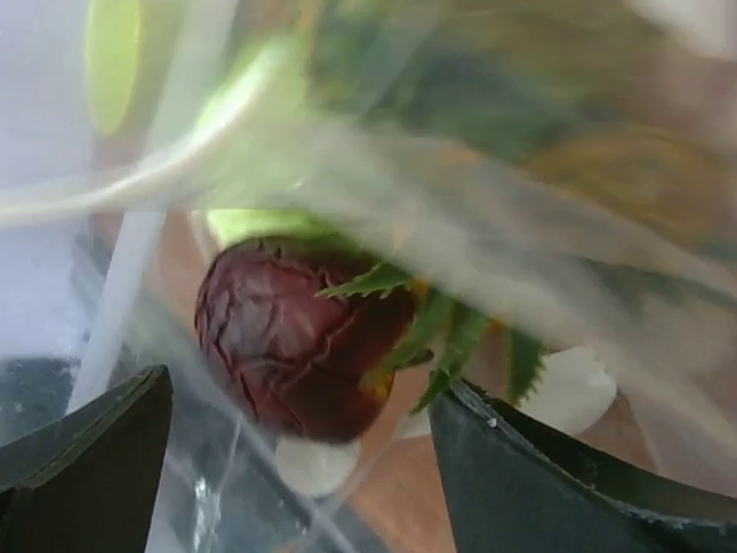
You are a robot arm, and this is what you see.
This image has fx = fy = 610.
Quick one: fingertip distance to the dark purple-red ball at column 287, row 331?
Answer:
1.6 cm.
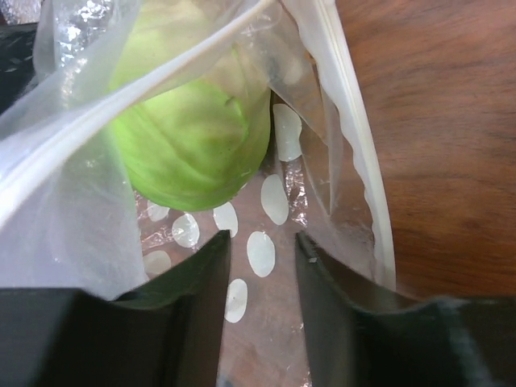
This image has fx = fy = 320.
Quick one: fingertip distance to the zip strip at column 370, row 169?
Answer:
5.7 cm.
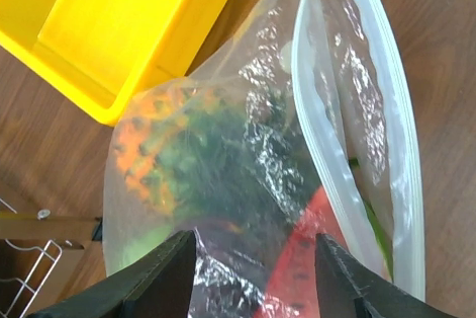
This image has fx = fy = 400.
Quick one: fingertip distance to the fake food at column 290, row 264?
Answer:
4.4 cm.
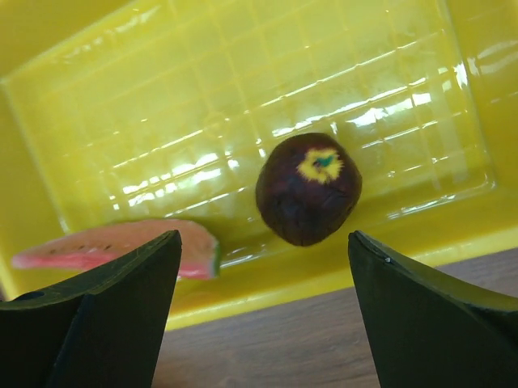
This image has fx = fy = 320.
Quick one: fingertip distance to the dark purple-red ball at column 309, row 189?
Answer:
4.6 cm.
